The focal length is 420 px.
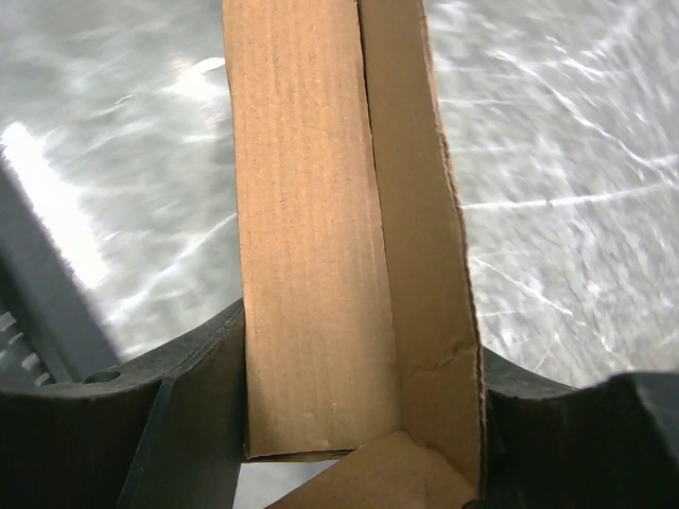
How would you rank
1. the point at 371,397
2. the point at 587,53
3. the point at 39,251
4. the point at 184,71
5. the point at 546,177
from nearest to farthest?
the point at 371,397 → the point at 39,251 → the point at 184,71 → the point at 546,177 → the point at 587,53

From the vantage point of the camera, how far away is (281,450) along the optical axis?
0.370 feet

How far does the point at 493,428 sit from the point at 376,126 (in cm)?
8.9

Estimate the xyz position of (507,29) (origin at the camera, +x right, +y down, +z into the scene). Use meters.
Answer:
(0.118, -0.165, 0.306)

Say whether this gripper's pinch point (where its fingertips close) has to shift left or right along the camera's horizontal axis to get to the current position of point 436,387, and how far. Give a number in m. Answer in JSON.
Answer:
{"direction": "right", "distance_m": 0.025}

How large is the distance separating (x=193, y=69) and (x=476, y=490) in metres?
0.25

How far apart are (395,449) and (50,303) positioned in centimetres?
19.7

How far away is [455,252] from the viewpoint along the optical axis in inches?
3.24

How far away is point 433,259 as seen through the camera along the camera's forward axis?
0.297ft

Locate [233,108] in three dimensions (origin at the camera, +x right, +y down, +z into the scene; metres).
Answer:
(-0.036, -0.046, 0.132)

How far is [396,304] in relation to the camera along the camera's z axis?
0.370 ft

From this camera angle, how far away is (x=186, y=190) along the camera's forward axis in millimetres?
231

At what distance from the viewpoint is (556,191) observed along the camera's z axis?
1.014ft

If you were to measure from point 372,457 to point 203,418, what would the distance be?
0.04 metres

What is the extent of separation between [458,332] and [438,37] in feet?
0.87

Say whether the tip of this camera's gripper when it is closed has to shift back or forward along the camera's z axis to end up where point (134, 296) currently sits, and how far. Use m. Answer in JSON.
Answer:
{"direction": "forward", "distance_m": 0.071}

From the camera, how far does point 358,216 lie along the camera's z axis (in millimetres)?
122

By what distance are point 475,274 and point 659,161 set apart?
0.672 feet

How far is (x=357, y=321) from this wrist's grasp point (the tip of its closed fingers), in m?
0.03

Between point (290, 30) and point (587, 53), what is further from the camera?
point (587, 53)

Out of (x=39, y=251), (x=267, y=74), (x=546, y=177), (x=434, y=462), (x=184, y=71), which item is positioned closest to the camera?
(x=434, y=462)

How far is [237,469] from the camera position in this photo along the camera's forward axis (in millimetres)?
118

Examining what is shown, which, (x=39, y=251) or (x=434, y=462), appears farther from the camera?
(x=39, y=251)

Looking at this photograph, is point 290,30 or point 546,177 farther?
point 546,177

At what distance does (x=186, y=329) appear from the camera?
0.23 metres

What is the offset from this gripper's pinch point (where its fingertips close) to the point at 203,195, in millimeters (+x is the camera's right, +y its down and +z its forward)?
(-76, -50, 85)

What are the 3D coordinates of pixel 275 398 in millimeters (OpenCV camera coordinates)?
(-20, 40, 114)
